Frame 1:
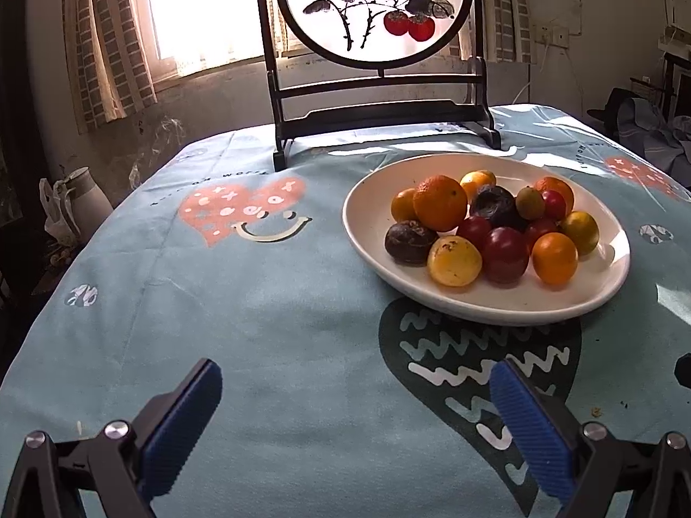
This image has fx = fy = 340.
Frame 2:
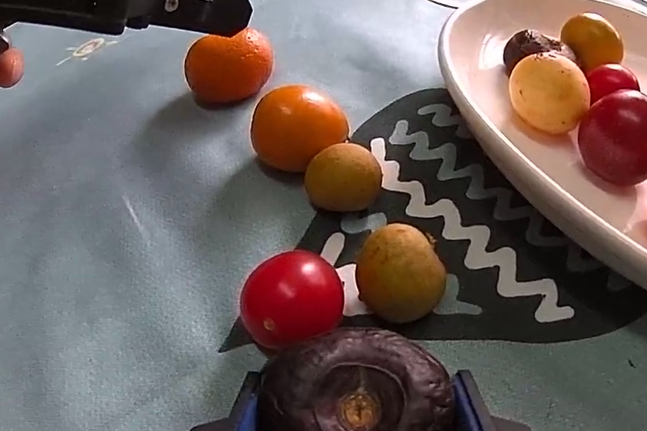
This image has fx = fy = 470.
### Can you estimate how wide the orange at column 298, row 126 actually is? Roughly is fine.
36 mm

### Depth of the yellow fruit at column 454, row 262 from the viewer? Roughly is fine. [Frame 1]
214 mm

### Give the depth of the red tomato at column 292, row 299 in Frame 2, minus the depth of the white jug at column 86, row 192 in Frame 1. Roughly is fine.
-579 mm

